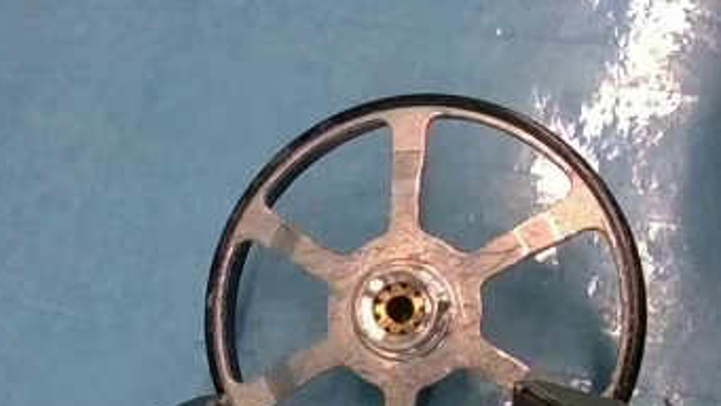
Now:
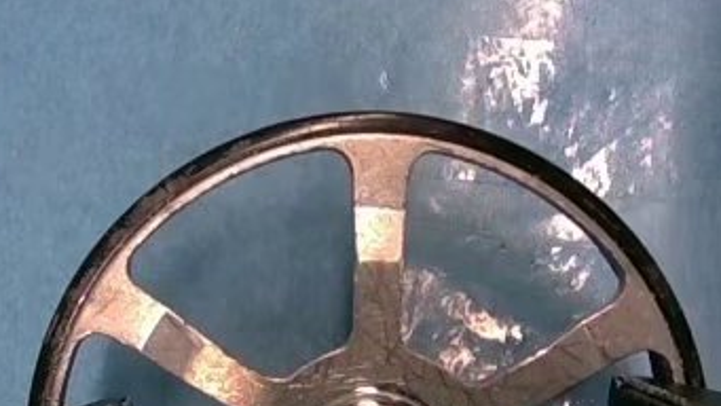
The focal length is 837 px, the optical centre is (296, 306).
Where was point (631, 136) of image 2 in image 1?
[644, 146]
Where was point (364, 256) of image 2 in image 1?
moved
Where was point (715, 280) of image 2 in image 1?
[701, 241]
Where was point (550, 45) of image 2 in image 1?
[589, 86]
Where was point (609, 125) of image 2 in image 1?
[629, 138]
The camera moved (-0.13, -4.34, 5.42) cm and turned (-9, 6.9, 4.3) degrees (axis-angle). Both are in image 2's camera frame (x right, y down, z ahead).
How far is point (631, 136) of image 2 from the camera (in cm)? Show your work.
Same point in image 1: (644, 146)
Lens distortion: small
Corrected for the turn = (644, 146) rotated by (9, -6.9, -4.3) degrees = (526, -8)
Shift in y = -8 - 136 = -144 px
Pixels from centre = -8 - 306 = -314 px
Depth = (focal length * move down - pixels from centre * move ahead) / shift = (837 * (-4.34) - (-314) * 5.42) / (-144) = (-3632.58 - (-1701.88)) / (-144) = -1930.7 / (-144) = 13.4 cm
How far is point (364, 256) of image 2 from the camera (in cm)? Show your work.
Same point in image 1: it moved, so can't triangulate
Depth ≈ 9.7 cm
